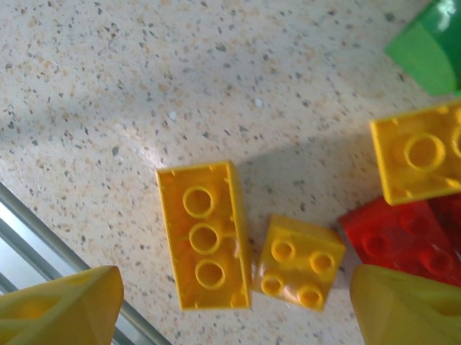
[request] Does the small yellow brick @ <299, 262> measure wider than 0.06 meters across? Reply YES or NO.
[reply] NO
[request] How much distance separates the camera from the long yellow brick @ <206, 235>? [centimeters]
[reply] 12.2
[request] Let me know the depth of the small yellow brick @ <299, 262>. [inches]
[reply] 4.5
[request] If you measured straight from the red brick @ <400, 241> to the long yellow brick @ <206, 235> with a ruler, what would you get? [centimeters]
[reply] 7.7
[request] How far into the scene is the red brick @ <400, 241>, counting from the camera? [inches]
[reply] 4.2
